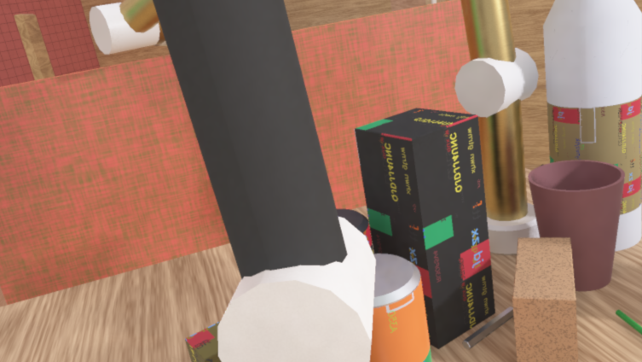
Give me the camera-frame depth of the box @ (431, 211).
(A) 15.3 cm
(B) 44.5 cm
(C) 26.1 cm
B
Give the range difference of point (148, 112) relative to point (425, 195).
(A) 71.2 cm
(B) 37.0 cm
B
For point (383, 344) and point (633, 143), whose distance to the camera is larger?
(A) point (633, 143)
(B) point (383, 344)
A
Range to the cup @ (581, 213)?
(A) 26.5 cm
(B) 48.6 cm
B
